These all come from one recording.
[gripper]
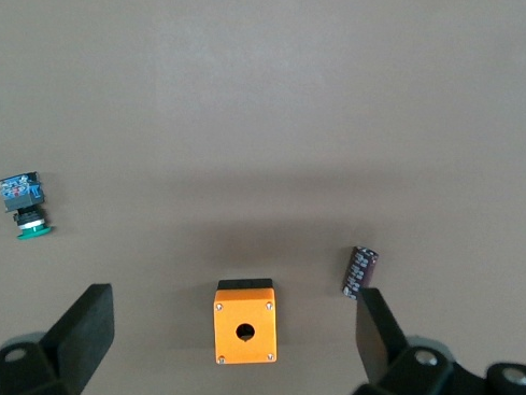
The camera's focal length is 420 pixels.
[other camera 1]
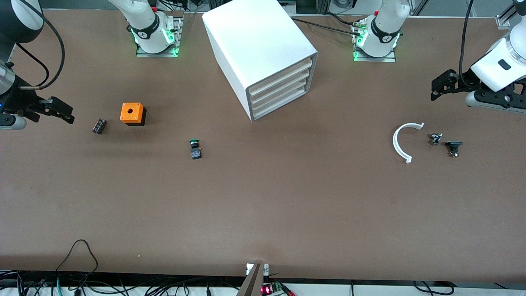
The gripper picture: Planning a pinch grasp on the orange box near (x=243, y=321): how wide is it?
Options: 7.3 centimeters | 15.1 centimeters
7.3 centimeters
